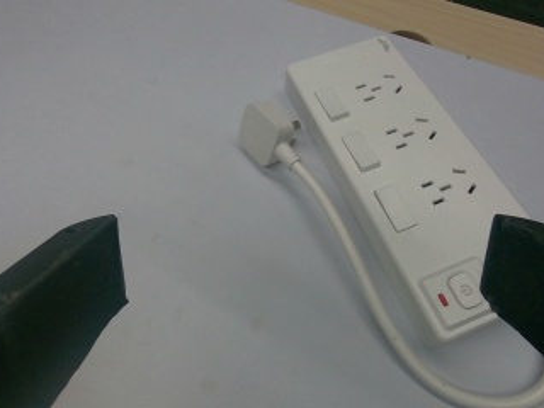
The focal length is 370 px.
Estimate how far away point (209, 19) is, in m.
0.347
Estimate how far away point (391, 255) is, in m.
0.209
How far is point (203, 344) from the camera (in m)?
0.215
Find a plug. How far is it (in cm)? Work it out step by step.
Location: (267, 128)
Edge pixels: (253, 157), (278, 107)
Span in pixels = sqrt((278 - 253)**2 + (157 - 107)**2) = 56 px
Real span ~ 3.9 cm
Distance = focal length * real span / span in pixels = 370 * 3.9 / 56 = 25.8 cm
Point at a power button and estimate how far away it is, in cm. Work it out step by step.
Location: (463, 284)
Edge pixels: (457, 274), (473, 307)
Span in pixels = sqrt((473 - 457)**2 + (307 - 274)**2) = 37 px
Real span ~ 1.8 cm
Distance = focal length * real span / span in pixels = 370 * 1.8 / 37 = 18.0 cm
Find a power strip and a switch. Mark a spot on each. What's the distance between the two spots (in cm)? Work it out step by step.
Power strip: at (425, 192), depth ~ 22.4 cm
Switch: at (388, 194), depth ~ 22.4 cm
Offset across the image ~ 2.3 cm
Depth offset = 22.4 - 22.4 = 0.0 cm
Distance = sqrt(offset across the image**2 + depth offset**2) = sqrt(2.3**2 + 0.0**2) = 2.3 cm
